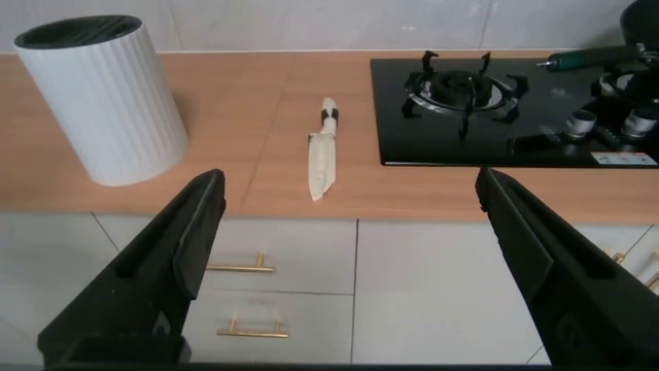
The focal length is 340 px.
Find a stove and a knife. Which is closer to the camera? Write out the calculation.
Stove: at (472, 112), depth ≈ 59.9 cm
Knife: at (323, 138), depth ≈ 53.4 cm
Comparison: 53.4 < 59.9
Closer to the camera: knife
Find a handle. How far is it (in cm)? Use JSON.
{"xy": [259, 268], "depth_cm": 53.1}
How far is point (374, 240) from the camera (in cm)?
48.6
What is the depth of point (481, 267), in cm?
51.8
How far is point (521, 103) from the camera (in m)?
0.62
